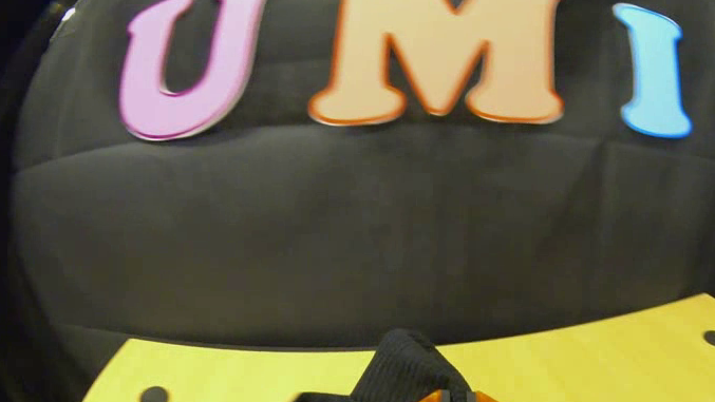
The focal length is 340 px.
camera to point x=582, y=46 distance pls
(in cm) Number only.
35.2
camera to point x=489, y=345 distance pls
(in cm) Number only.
41.1
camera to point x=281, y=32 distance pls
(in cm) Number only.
37.4
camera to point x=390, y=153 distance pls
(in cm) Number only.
39.3
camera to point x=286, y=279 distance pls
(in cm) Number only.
41.0
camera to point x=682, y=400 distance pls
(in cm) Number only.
19.4
